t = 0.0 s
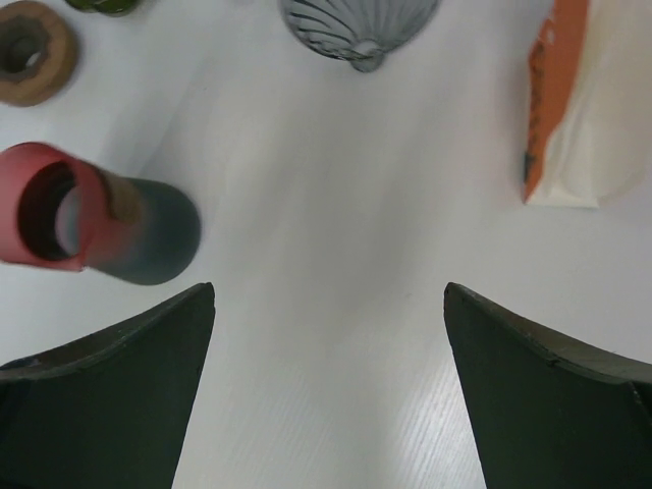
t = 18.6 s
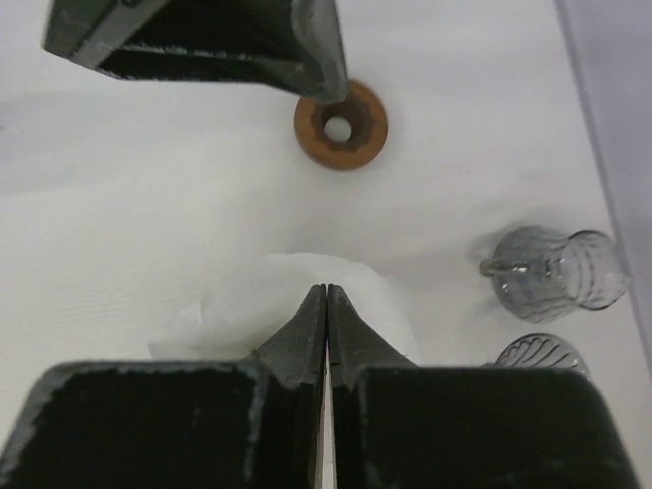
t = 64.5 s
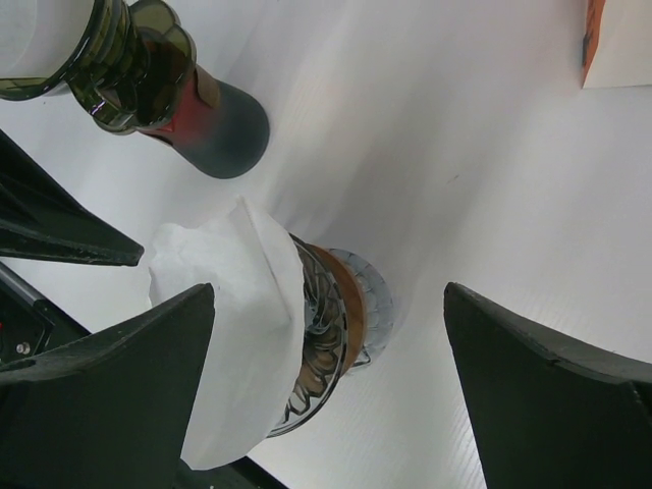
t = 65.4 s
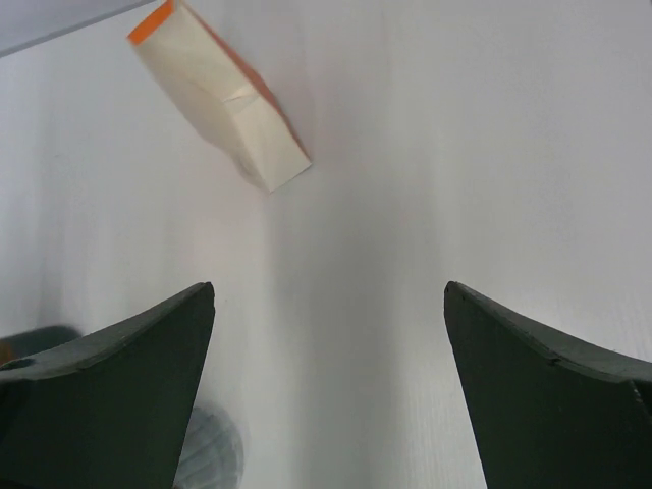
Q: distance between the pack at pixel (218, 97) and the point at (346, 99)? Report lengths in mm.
136
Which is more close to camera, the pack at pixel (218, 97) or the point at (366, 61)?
pack at pixel (218, 97)
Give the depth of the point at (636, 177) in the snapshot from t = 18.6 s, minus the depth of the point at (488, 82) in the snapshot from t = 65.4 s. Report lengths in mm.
122
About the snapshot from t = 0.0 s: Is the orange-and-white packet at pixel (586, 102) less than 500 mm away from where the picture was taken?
Yes
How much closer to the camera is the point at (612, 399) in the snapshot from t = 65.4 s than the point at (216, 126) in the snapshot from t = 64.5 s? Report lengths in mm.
272
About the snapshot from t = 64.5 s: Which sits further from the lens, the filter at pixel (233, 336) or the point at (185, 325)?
filter at pixel (233, 336)
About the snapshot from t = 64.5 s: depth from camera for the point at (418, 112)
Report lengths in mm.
349
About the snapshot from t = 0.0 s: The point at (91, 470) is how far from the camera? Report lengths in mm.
76
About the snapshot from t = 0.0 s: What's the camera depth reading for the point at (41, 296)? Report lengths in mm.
359
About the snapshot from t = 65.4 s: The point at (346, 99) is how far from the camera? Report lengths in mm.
398
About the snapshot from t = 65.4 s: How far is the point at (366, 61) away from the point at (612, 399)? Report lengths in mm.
398
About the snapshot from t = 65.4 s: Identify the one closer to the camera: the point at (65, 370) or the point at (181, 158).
point at (65, 370)
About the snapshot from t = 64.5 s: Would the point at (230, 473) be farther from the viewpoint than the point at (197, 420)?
Yes
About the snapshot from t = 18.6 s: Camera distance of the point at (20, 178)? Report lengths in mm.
369
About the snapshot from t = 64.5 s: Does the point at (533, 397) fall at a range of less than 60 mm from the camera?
No
